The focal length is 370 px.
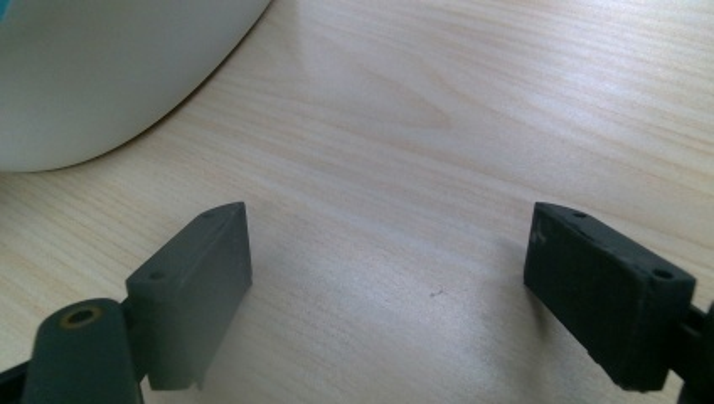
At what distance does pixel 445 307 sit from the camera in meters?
0.112

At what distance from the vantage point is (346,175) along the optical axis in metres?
0.135

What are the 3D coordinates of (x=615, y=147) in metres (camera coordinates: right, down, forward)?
(0.096, -0.020, 0.135)

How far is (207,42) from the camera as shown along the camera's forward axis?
5.97 inches

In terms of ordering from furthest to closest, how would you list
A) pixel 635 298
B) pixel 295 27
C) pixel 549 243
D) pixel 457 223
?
pixel 295 27
pixel 457 223
pixel 549 243
pixel 635 298

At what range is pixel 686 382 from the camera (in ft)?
0.203

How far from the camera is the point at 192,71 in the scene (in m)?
0.152

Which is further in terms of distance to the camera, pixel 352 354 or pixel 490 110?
pixel 490 110

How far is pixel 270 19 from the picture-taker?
17.7cm

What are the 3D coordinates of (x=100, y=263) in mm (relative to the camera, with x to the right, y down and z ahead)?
(-89, 22, 126)

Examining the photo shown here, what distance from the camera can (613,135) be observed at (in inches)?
5.42

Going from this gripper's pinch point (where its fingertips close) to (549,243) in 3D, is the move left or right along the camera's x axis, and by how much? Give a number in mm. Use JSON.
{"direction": "right", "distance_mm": 37}

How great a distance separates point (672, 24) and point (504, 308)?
0.523ft

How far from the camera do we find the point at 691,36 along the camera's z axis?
161 millimetres

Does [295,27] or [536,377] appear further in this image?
[295,27]

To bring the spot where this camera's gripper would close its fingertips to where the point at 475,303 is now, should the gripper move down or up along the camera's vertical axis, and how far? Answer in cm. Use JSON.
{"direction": "down", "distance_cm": 2.5}

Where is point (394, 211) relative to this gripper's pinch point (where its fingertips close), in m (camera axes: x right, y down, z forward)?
(0.005, -0.003, 0.015)

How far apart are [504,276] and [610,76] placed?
0.339ft

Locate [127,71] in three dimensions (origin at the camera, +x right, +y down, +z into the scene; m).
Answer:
(-0.082, -0.046, 0.129)

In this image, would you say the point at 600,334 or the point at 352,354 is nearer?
the point at 600,334

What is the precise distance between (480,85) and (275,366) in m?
0.131

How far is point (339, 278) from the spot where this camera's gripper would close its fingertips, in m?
0.024

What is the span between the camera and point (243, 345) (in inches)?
4.33

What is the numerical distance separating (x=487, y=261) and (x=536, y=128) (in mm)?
60

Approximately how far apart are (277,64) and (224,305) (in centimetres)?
11.8

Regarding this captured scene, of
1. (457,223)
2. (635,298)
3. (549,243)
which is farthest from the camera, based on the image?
(457,223)

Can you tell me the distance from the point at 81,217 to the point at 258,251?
0.071m
